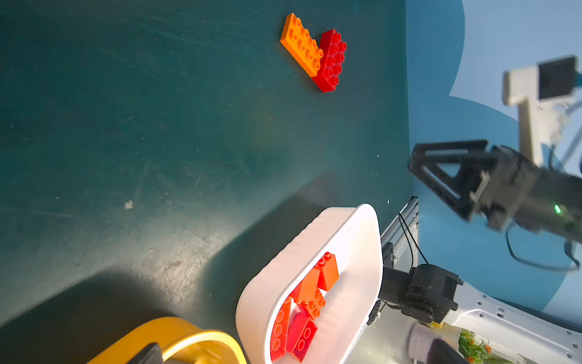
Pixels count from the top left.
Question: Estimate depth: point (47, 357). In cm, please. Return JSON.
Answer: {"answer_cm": 16.3}

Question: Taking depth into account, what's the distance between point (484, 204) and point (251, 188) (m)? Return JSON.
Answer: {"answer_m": 0.235}

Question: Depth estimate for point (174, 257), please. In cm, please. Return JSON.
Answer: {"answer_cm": 22.3}

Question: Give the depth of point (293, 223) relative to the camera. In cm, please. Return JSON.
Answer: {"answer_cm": 34.0}

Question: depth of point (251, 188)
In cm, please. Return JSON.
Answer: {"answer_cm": 28.3}

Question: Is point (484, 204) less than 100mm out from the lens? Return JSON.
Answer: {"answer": false}

